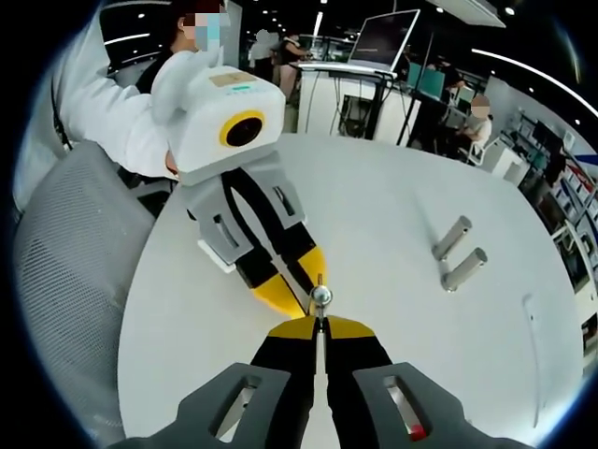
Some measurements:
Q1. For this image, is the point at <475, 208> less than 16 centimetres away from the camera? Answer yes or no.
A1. no

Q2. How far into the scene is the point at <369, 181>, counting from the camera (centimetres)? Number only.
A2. 31.2

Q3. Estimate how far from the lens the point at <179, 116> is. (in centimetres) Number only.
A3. 8.0

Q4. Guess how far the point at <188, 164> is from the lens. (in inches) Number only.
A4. 3.7

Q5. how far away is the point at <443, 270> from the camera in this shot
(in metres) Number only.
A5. 0.207

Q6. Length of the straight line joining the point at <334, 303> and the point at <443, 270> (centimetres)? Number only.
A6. 15.1

